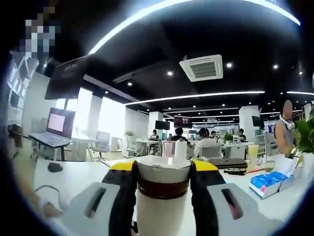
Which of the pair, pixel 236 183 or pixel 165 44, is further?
pixel 165 44

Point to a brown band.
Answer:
(163,189)

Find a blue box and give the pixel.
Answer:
(269, 182)

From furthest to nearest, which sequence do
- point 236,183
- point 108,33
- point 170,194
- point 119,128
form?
point 119,128 > point 108,33 > point 236,183 > point 170,194

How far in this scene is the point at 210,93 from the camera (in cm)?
347.4

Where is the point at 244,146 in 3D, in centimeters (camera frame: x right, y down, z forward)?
(206.8, 79.8, 192.6)

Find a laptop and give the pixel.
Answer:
[57,122]

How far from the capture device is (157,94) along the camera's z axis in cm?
453.9

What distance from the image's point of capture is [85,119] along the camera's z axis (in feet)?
11.318

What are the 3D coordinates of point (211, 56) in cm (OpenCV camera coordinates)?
(102.5, -120.2, 173.2)

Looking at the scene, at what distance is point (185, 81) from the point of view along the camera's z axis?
3340mm

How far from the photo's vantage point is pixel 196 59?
1.910m

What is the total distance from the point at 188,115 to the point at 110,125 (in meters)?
4.000

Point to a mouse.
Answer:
[55, 167]

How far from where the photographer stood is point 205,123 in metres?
5.121

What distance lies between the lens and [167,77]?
10.747 feet

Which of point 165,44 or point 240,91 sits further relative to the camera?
point 240,91

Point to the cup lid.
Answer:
[163,165]

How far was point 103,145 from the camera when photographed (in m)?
2.544

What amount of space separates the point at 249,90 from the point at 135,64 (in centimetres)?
417.1

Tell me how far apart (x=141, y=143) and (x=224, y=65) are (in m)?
3.541

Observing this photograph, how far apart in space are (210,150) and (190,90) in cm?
273.3
